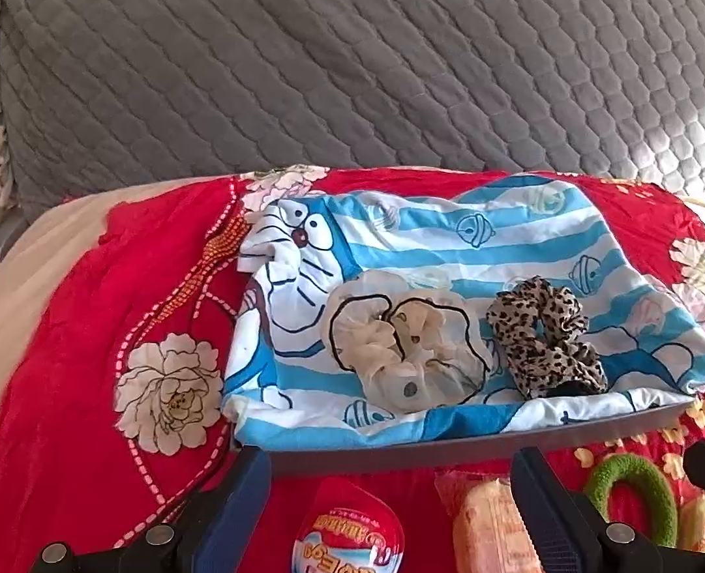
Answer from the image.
Find the distance between the point at x=694, y=147 and the camera. A rough figure will do. Spell it out.
=> fifty-three centimetres
Find the distance between the point at x=550, y=480 and the camera. A rough figure will do. Spell it out.
=> eight centimetres
Find the distance between the point at x=202, y=313 and the camera. A rough figure will do. Spell it out.
=> thirty-one centimetres
Find the distance between the point at x=107, y=204 and the camera. A rough figure will do. Spell it out.
=> forty-nine centimetres
Find the distance between the point at x=544, y=331 and the camera. A rough figure will do. Spell it out.
=> twenty-five centimetres
Find the distance between the point at x=602, y=57 and the camera. A rough figure will do. Spell it out.
=> forty-seven centimetres
What is the distance between the point at x=289, y=67 and the point at x=550, y=480, measured point to point? A rough figure will do. Spell it out.
=> fifty-six centimetres
The point at x=107, y=204 to the point at x=202, y=313, how far? A rough figure will do. Spell it out.
=> thirty-two centimetres
